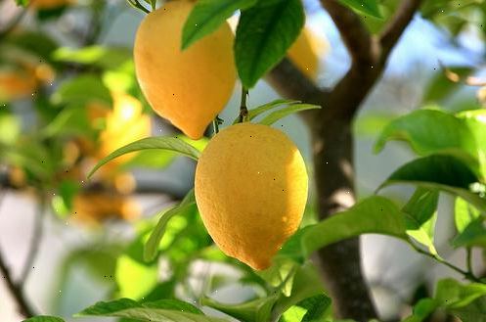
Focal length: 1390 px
object width the ripe lemon @ (250, 191) (centimetres):
6.4
the lemon stem @ (243, 106) breadth (centimetres):
0.4
the glossy green leaf @ (149, 310)–the ripe lemon @ (250, 191) distance (centimetres):
9.1
the green leaf @ (347, 227) depth from viewpoint (centimetres):
78.6
more remote of the twig @ (33, 242) and the lemon stem @ (243, 106):
twig
d(the green leaf @ (347, 227), the twig @ (33, 242)) (centimetres):
89.4
